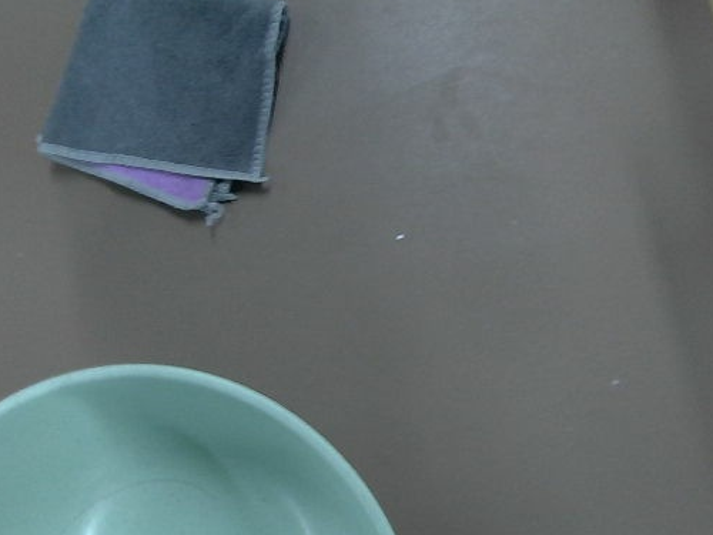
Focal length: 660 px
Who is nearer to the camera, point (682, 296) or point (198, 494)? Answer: point (198, 494)
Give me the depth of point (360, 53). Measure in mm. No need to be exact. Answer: around 384 mm
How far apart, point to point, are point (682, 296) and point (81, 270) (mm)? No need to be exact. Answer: around 332 mm
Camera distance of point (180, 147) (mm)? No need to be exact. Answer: around 383 mm
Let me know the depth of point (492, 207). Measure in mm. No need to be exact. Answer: around 361 mm
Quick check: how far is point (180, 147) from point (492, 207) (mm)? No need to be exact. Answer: around 181 mm
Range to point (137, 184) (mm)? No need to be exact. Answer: around 384 mm
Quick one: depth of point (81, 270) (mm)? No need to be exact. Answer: around 386 mm
